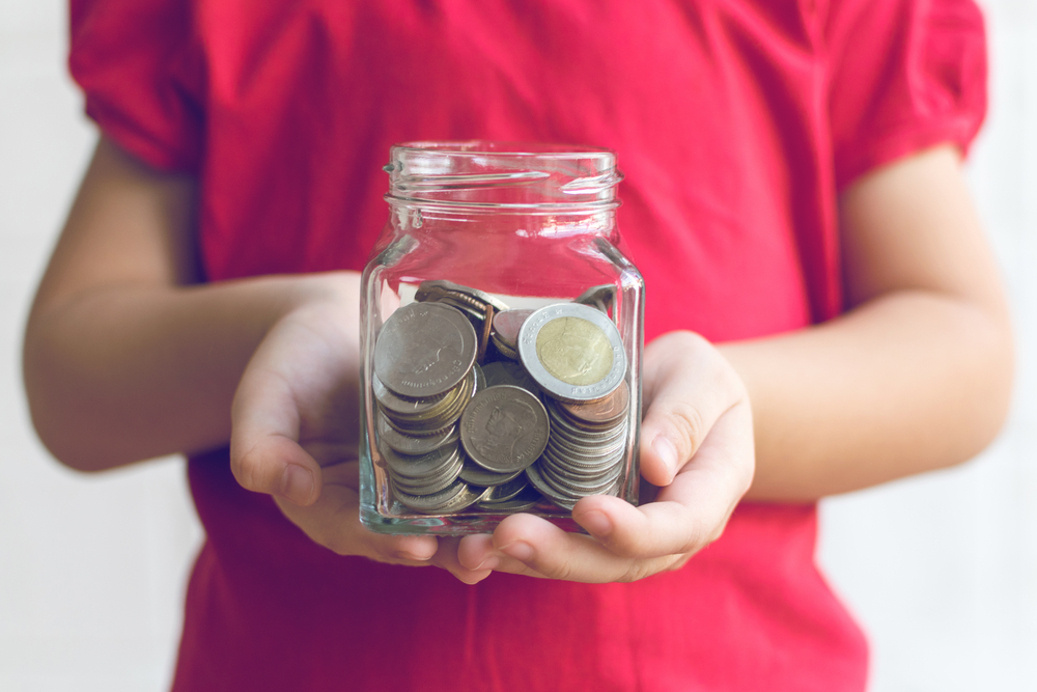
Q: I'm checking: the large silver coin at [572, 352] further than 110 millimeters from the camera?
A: yes
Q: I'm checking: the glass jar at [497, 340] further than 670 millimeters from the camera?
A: no
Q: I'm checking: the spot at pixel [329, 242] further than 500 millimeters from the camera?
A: no
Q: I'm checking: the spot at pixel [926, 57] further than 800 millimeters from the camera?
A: no
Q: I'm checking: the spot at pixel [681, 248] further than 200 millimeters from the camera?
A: yes
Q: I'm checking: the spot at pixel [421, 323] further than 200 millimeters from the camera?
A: yes
